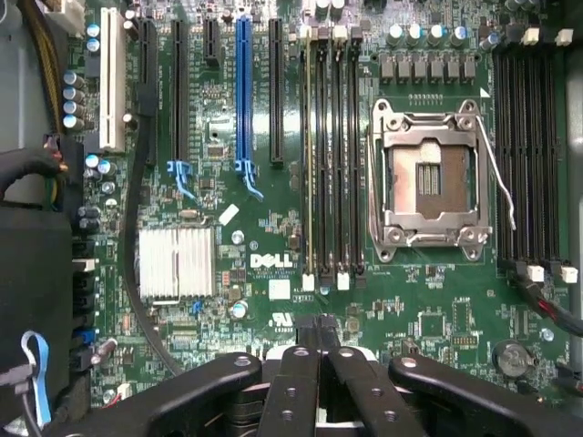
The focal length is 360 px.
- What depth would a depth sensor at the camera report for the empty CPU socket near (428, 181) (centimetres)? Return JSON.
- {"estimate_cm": 22.5}
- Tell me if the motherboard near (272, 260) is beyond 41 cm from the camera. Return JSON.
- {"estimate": false}
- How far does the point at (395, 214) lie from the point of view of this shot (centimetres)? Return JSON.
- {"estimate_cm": 22.1}
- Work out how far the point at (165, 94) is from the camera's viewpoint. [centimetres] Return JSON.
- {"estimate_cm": 22.9}
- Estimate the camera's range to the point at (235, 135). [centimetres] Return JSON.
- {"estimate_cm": 22.8}
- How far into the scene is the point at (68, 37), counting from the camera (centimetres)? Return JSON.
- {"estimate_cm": 22.8}
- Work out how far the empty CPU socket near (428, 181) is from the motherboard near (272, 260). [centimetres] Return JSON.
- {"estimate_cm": 11.0}
